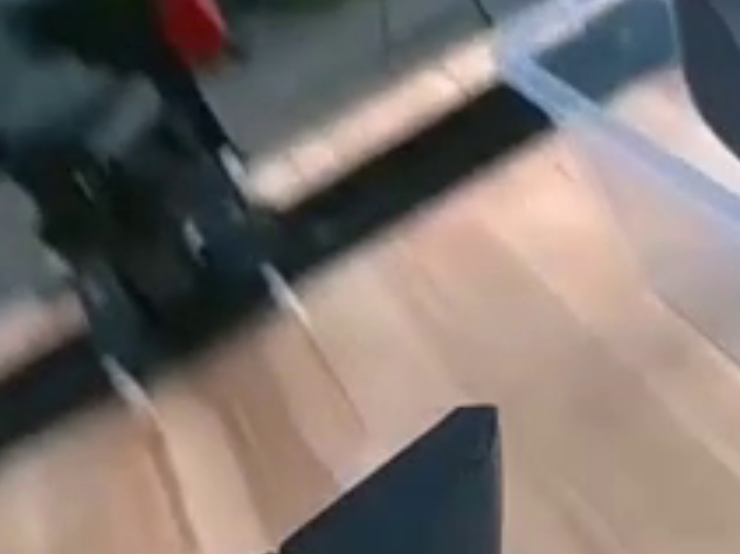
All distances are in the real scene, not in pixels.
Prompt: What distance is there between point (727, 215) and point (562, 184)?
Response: approx. 33.8 centimeters

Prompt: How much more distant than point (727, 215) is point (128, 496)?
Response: approx. 29.1 centimeters

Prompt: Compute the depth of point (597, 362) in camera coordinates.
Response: approx. 55.9 centimeters

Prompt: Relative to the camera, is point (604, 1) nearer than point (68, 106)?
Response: yes

